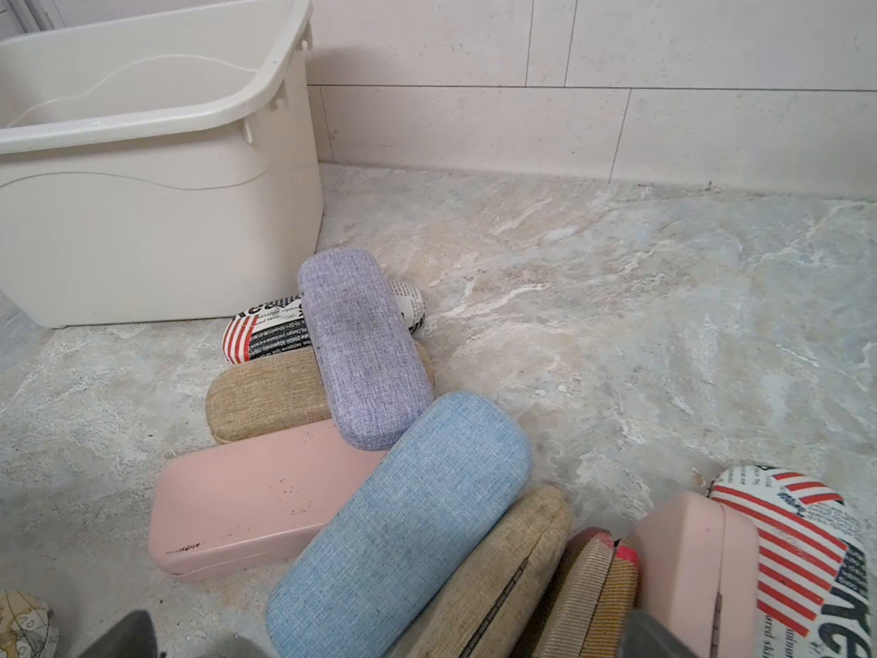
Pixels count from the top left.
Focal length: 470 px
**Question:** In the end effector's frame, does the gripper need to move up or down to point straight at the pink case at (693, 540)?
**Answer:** Down

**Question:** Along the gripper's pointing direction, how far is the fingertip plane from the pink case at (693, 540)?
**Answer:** 8.3 centimetres

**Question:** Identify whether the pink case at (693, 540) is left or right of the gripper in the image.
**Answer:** Right

